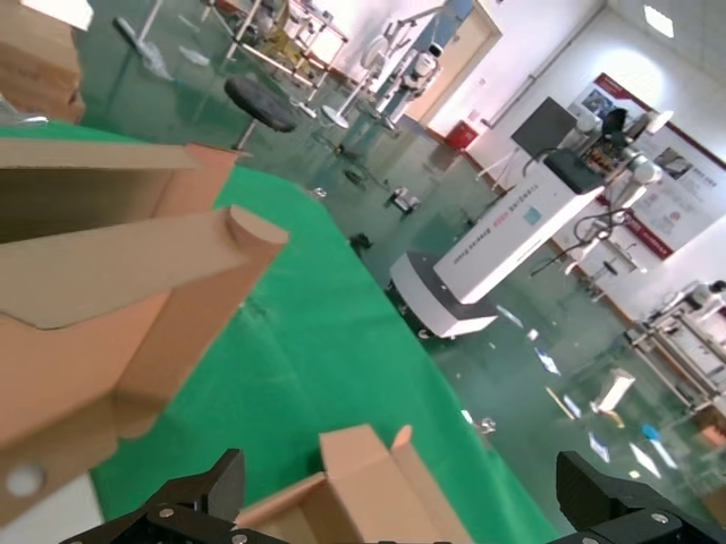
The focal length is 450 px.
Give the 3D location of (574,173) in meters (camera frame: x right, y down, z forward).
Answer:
(1.048, -0.505, 2.215)

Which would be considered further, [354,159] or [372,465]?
[354,159]

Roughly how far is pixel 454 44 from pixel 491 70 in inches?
27.07

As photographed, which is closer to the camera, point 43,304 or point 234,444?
point 43,304

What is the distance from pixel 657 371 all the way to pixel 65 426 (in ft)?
22.727

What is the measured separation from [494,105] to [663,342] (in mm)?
3941

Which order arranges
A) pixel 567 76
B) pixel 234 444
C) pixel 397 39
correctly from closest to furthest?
pixel 234 444
pixel 397 39
pixel 567 76

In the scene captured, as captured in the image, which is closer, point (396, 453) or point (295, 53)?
point (396, 453)

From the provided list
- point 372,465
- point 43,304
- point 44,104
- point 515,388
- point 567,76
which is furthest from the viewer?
point 567,76

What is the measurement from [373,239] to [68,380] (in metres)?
2.897

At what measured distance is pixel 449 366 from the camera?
256.0 cm

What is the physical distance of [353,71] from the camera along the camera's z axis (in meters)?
5.408

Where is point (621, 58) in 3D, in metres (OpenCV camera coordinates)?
(3.457, -2.929, 5.943)

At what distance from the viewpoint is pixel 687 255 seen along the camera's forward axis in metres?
5.698

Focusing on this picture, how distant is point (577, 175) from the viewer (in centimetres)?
222.5

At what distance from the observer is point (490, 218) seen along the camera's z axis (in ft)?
7.854

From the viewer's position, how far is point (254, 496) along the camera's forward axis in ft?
1.404

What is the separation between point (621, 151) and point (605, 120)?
18.6 centimetres

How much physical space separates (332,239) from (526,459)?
6.763 feet

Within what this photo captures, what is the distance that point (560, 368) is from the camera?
374.3 centimetres

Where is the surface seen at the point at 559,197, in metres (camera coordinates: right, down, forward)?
(0.964, -0.382, 2.196)

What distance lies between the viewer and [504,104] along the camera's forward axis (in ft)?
21.256

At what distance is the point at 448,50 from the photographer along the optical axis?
230.31 inches
